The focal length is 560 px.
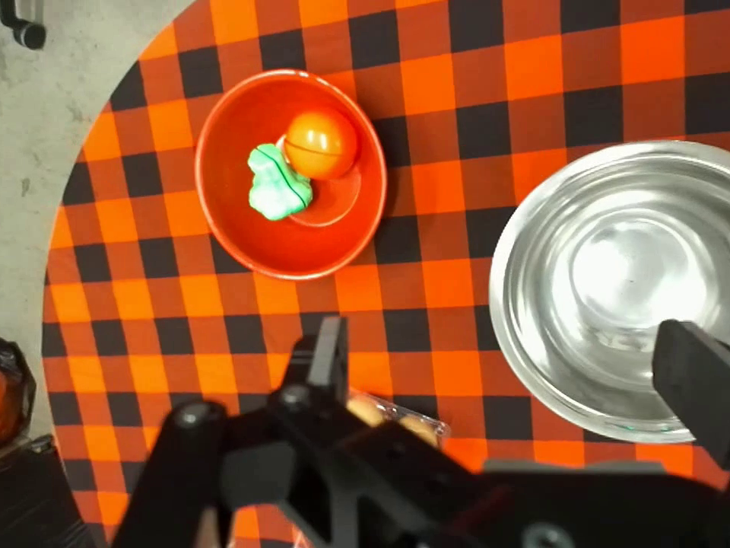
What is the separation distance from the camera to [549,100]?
41.3 centimetres

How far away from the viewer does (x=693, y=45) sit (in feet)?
1.23

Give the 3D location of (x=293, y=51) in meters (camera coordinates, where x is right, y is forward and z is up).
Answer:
(-0.059, 0.470, 0.186)

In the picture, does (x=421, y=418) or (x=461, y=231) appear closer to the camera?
(x=461, y=231)

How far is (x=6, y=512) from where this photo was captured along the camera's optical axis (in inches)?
52.31

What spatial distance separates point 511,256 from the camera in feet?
1.25

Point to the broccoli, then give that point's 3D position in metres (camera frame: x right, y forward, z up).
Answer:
(278,186), at (-0.068, 0.449, 0.069)

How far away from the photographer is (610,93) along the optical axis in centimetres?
39.8

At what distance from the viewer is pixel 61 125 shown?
4.678 ft

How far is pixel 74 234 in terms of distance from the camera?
0.59 m

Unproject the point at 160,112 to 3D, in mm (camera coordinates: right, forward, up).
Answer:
(-187, 524, 149)

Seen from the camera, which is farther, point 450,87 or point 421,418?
point 421,418

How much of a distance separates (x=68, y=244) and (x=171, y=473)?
1.881 ft

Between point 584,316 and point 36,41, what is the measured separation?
1449 mm

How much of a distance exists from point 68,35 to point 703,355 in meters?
1.56

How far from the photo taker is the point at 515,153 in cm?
42.8

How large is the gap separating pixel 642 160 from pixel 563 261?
0.338 feet

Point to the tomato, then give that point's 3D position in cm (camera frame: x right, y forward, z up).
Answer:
[322, 142], at (-3.3, 43.4, 10.1)
